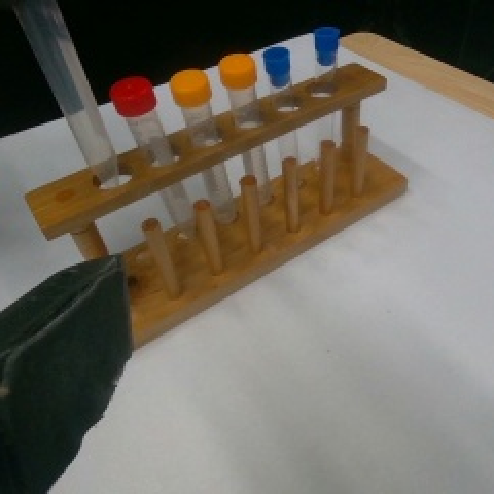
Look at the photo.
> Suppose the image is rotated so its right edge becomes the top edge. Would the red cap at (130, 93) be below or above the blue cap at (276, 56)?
below
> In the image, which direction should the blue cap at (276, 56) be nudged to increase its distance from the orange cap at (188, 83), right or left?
right
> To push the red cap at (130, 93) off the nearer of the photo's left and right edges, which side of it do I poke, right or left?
right
